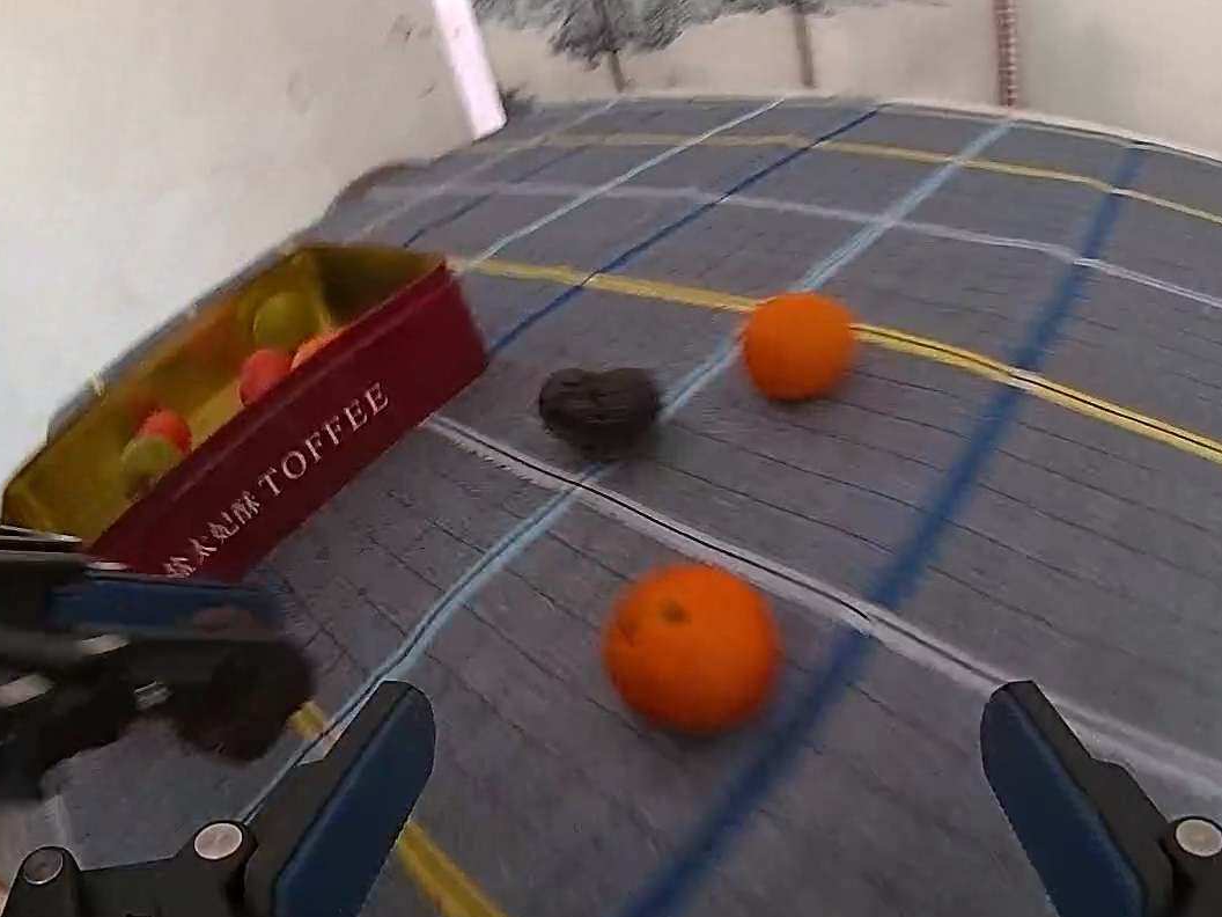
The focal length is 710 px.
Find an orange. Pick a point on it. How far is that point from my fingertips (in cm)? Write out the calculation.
Where the fingertips would meet: at (712, 683), depth ≈ 12.9 cm
Orange: at (689, 640), depth ≈ 14.1 cm
Forward = object depth − fingertip depth = 14.1 − 12.9 = 1.2 cm
Right of the fingertips ≈ -0.5 cm
Down from the fingertips ≈ -0.6 cm
Straight-line distance = √(forward² + right² + down²) = √(1.2² + (-0.5)² + (-0.6)²) = 1.4 cm
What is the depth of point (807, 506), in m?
0.199
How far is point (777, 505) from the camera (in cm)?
20.1
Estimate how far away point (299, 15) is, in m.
1.249
